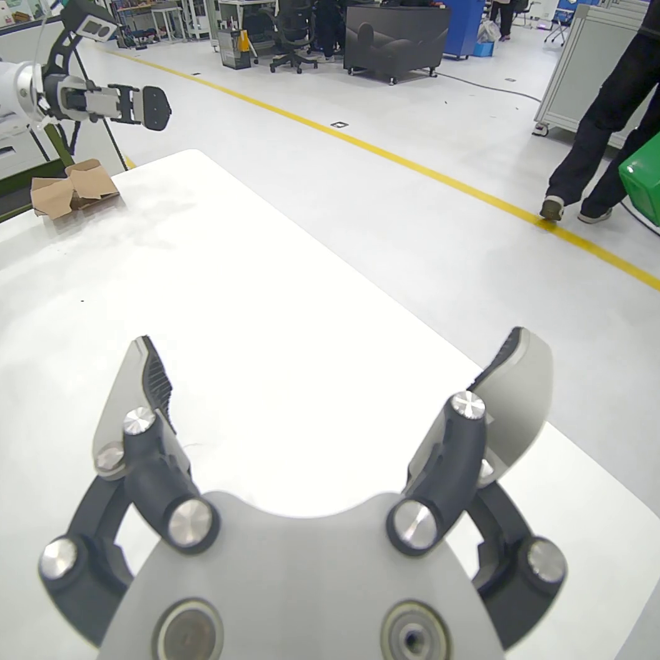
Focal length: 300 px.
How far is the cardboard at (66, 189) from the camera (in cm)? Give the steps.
True size ≈ 13.8 cm
Edge pixels: (32, 203), (108, 174)
Apparent size = √((108 − 32)² + (203 − 174)²) = 81 px
Depth = focal length × true size / apparent size = 300 × 13.8 / 81 = 51.1 cm
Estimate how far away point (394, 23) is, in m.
2.19
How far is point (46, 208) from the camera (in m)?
0.50
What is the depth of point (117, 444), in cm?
7.5
